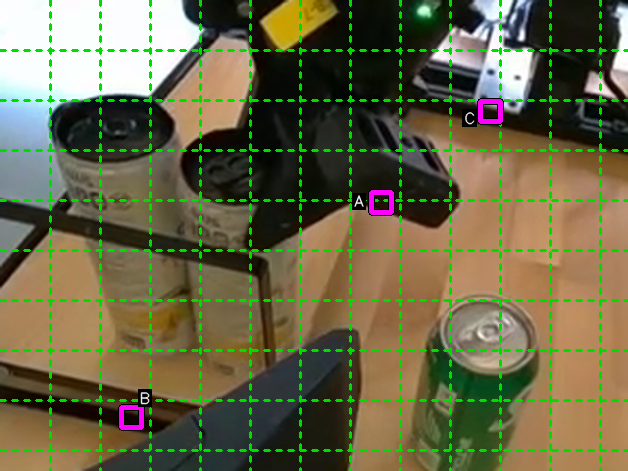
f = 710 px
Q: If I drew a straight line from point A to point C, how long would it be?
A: That's roughly 491 mm.
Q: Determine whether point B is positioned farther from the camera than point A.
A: yes
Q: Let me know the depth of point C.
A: Roughly 717 mm from the viewpoint.
